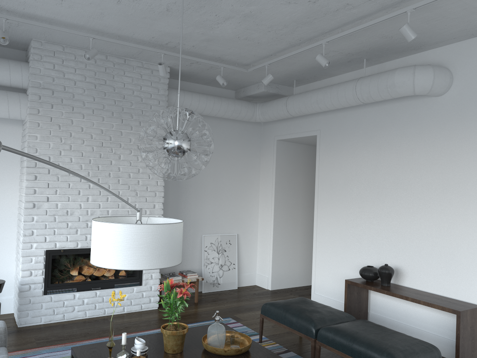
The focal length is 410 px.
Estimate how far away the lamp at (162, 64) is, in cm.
473.6
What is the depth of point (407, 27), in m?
3.329
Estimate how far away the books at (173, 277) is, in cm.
579.5
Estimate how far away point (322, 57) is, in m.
4.162
